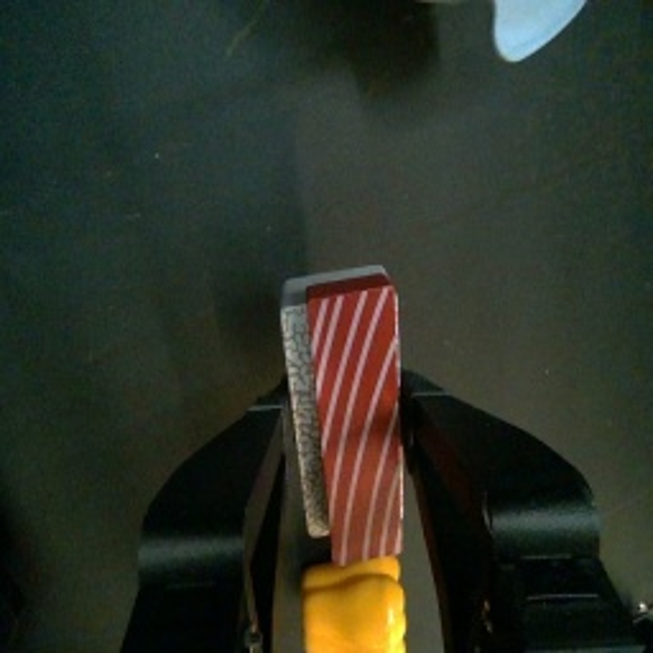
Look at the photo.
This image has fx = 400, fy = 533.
Given point (618, 358) and point (281, 156), the farther one from the lens is point (618, 358).
Behind point (80, 133), at a greater camera distance, sits point (608, 133), by 5.5cm.
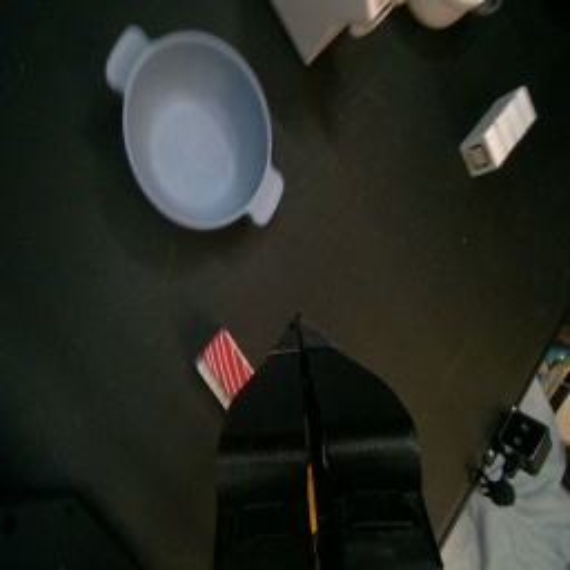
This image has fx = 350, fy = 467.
Given point (417, 372) and point (56, 181), the farther one from the lens is point (417, 372).
